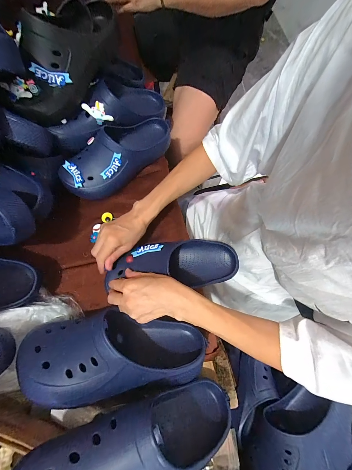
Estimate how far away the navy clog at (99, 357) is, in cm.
32.5
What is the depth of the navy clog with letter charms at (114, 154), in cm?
45.1
